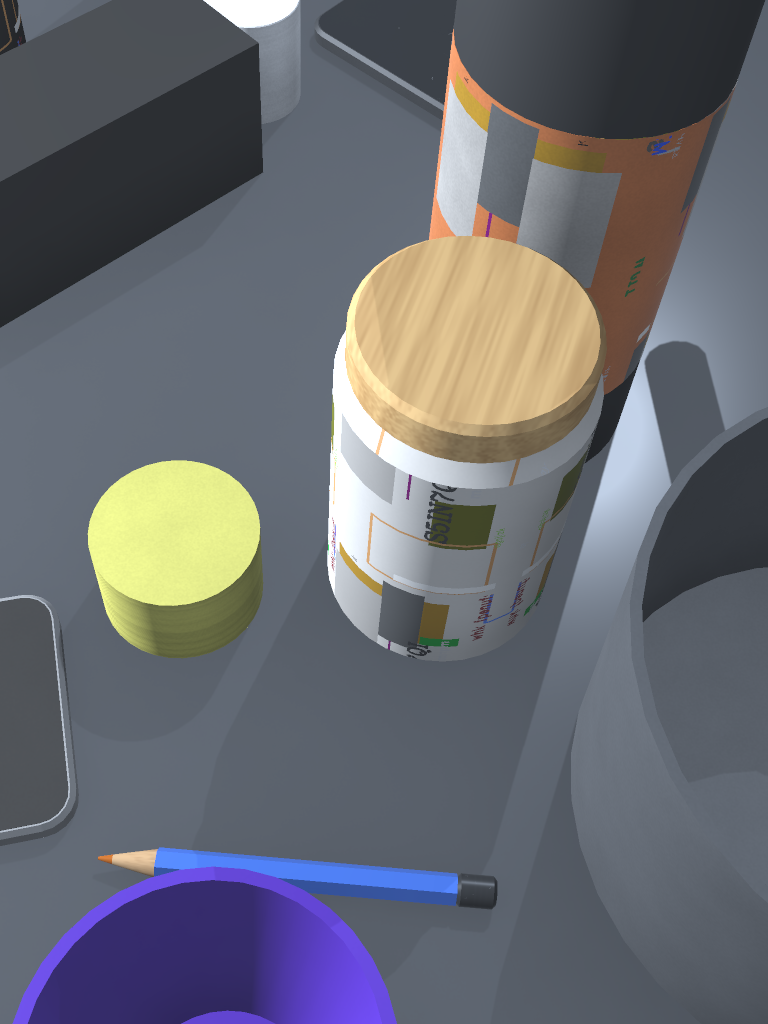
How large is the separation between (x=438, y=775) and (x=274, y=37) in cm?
29.5

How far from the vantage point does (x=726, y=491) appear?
367 mm

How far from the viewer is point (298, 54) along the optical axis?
0.520 meters

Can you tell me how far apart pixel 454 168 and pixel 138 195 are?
0.535 feet

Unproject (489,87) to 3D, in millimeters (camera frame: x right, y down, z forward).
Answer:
(26, -107, 321)

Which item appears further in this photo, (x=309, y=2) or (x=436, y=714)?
(x=309, y=2)

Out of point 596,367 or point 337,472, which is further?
point 337,472

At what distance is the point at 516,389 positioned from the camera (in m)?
0.307

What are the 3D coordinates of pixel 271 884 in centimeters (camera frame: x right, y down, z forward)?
(-2.5, 8.2, 28.2)

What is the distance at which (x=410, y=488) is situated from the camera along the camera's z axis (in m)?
0.321

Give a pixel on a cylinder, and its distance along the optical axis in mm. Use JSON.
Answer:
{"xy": [178, 558], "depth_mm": 378}

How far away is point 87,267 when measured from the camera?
0.478 metres

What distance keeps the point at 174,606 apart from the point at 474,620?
0.088 m

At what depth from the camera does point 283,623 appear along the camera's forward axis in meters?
0.407

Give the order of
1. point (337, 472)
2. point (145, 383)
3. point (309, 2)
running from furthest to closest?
point (309, 2) > point (145, 383) > point (337, 472)

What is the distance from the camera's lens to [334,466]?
1.161 ft

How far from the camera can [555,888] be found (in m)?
0.366

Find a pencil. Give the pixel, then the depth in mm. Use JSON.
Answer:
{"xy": [327, 876], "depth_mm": 356}

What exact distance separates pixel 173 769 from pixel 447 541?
0.372ft
